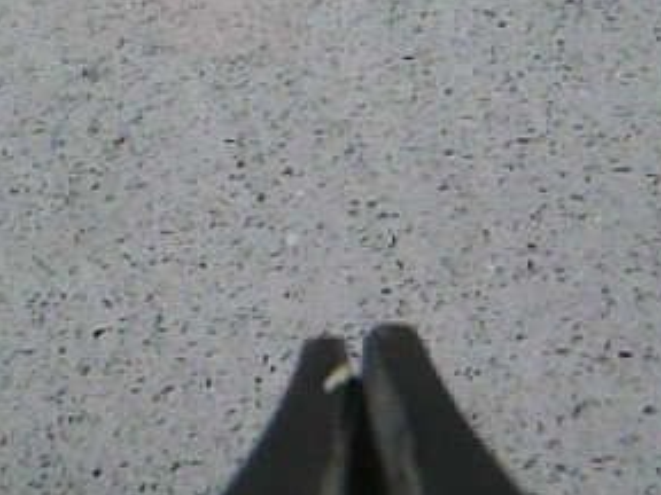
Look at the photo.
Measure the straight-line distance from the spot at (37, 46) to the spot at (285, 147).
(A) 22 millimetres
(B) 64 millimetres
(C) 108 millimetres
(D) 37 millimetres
C
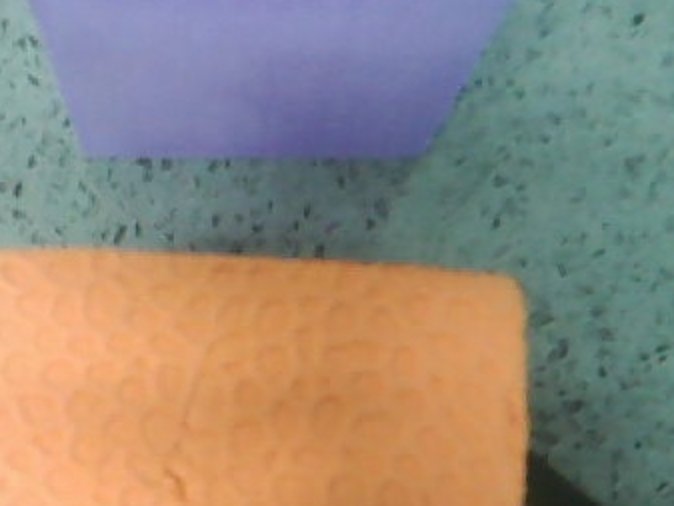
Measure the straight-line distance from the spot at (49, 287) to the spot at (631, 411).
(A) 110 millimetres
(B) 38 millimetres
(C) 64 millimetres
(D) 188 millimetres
A
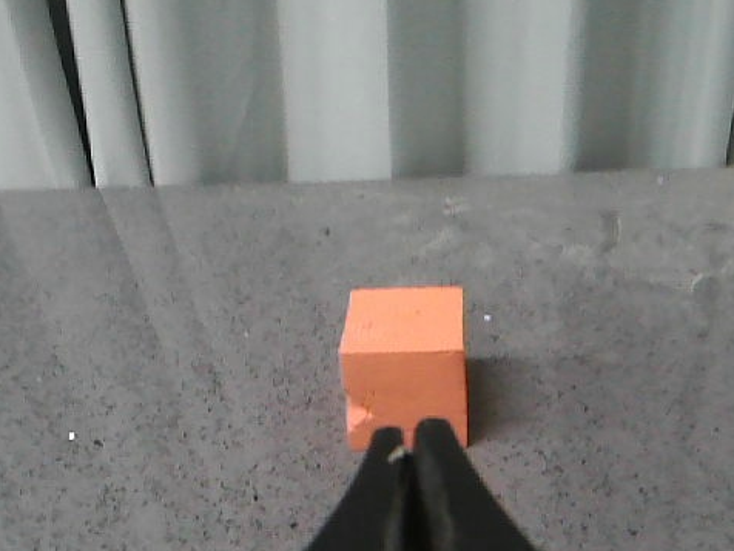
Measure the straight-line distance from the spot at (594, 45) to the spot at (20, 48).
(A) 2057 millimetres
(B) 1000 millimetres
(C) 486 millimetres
C
